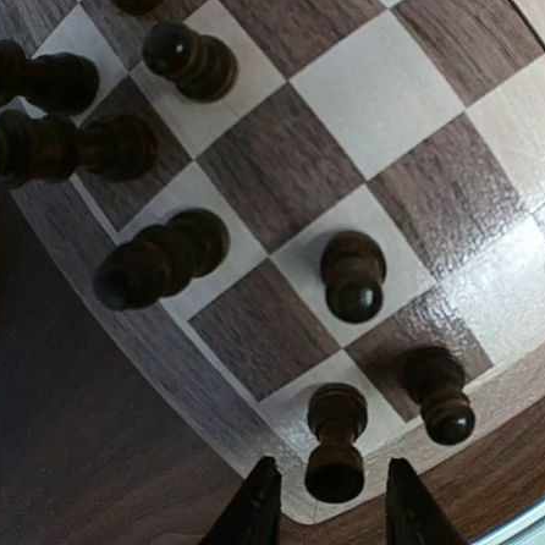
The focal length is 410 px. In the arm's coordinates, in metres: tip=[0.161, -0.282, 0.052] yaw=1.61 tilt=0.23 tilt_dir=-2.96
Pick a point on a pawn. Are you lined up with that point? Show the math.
Pawn: pixel (335, 441)
Where the gripper would land: (334, 477)
Offset right in the image: about 0.000 m
Offset up in the image: about 0.011 m
Image right, in the arm's axes = (cos(yaw), sin(yaw)) = (cos(1.61), sin(1.61)) = (-0.039, 0.999)
Image up, in the arm's axes = (-sin(yaw), cos(yaw)) = (-0.999, -0.039)
Move = offset right * image right + offset up * image up = 0.000 * (-0.039, 0.999) + 0.011 * (-0.999, -0.039) = (-0.011, 0.000) m
New position = tip + move = (0.161, -0.282) + (-0.011, 0.000) = (0.150, -0.282) m
Length of the move = sqrt((-0.011)^2 + 0.000^2) = 0.011 m
Lined up (within 0.02 m)? 0.011 < 0.02, so yes
